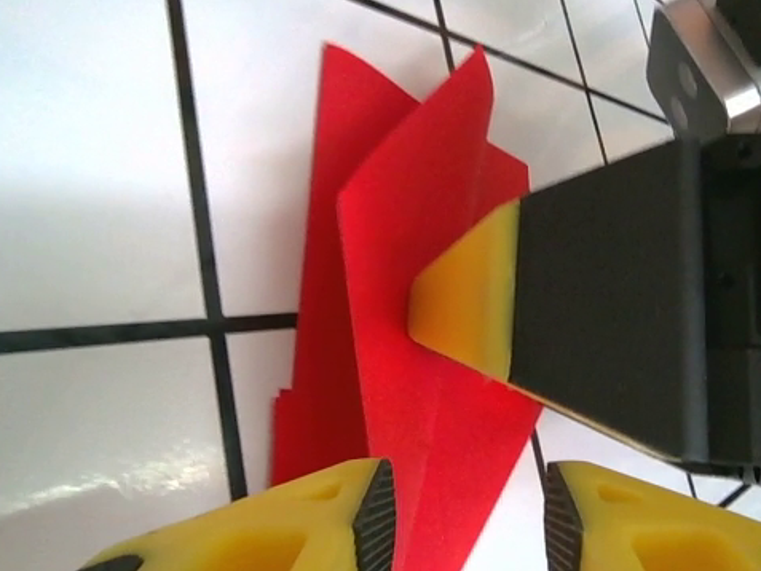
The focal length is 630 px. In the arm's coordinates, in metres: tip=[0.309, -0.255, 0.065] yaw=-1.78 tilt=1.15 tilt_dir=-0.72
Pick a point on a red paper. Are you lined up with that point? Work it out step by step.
Red paper: pixel (452, 429)
Where the gripper would land if it went straight down: (263, 509)
Offset right in the picture ≈ 0.052 m
Offset up in the picture ≈ 0.023 m
Picture right, in the arm's axes = (cos(yaw), sin(yaw)) = (cos(-1.78), sin(-1.78)) = (-0.208, -0.978)
Picture up, in the arm's axes = (-sin(yaw), cos(yaw)) = (0.978, -0.208)
Move = offset right × picture right + offset up × picture up = 0.052 × (-0.208, -0.978) + 0.023 × (0.978, -0.208) = (0.012, -0.056) m
New position = tip + move = (0.309, -0.255) + (0.012, -0.056) = (0.321, -0.311) m
Length of the move = √(0.012² + (-0.056)²) = 0.057 m
Lined up (within 0.02 m)? 0.057 ≥ 0.02, so no
